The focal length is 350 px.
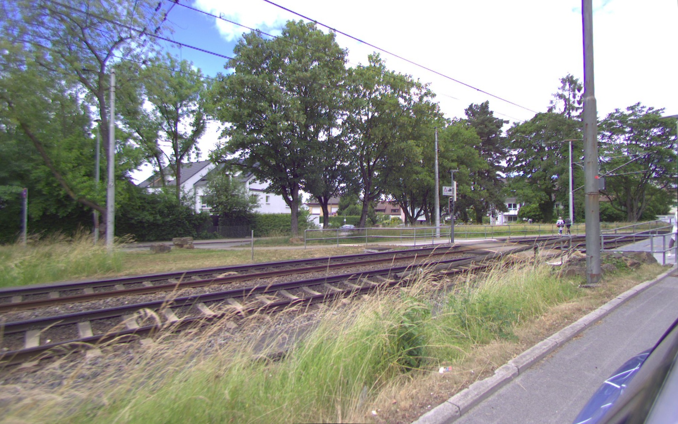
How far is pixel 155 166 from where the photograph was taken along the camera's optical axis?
38.3 meters

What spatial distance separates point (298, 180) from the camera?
69.5 ft

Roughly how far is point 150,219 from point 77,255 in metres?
18.6

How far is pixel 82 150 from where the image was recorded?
23.5 m

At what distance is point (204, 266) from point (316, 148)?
11.6m

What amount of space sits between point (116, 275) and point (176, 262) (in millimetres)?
2725

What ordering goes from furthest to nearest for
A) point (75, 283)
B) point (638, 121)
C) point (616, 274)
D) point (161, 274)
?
point (638, 121), point (161, 274), point (75, 283), point (616, 274)

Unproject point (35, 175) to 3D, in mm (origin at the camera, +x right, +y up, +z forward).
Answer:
(-19263, 1997, 22623)

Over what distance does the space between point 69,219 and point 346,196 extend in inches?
787

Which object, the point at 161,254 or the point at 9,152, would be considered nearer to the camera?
the point at 161,254

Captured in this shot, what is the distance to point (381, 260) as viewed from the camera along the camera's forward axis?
520 inches

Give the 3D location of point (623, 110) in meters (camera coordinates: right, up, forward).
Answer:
(35.92, 11.59, 43.52)

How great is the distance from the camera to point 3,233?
22484mm

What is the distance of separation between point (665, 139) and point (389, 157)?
124 ft

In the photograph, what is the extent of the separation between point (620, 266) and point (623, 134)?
55297 millimetres

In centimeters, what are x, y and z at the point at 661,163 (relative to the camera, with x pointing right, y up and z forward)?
(4172, 544, 4473)

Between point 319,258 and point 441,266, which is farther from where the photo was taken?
point 319,258

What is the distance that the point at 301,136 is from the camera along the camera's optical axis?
68.5ft

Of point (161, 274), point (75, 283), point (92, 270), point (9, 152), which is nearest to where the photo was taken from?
point (75, 283)

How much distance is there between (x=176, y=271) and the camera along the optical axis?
1014 centimetres

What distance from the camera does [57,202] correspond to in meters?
23.4

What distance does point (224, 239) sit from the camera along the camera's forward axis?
3397cm

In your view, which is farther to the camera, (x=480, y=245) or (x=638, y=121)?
(x=638, y=121)
